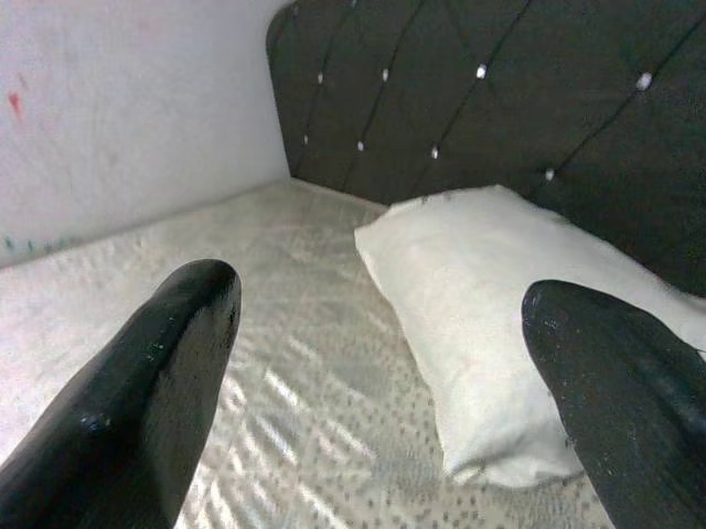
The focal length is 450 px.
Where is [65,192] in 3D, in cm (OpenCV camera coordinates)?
(-74.0, -18.8, 114.4)

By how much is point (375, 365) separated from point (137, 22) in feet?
3.50

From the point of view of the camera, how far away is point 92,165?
45.72 inches

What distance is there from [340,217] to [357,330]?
482 mm

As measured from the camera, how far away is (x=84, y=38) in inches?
42.19

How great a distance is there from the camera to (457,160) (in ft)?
3.13

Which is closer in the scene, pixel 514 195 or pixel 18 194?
pixel 514 195

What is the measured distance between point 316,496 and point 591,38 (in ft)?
2.45

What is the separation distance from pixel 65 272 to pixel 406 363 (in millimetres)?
859

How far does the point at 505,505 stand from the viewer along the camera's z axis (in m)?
0.44

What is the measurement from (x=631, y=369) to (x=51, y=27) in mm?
1342

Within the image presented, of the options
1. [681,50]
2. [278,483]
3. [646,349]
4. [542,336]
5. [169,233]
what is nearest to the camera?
[646,349]

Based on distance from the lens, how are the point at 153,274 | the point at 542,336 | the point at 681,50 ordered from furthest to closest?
the point at 153,274
the point at 681,50
the point at 542,336

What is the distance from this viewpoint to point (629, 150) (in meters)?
0.69

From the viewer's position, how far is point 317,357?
674mm

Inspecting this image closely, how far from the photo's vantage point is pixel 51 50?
41.03 inches

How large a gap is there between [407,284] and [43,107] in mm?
1001

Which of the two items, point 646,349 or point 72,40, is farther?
point 72,40

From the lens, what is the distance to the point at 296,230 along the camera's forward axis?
110.0cm

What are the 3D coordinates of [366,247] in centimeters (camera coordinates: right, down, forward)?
(2.5, -3.4, 85.0)

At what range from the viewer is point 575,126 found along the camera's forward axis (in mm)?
742

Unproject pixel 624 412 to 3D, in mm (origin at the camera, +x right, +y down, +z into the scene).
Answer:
(42, 23, 69)

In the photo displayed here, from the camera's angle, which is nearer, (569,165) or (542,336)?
(542,336)
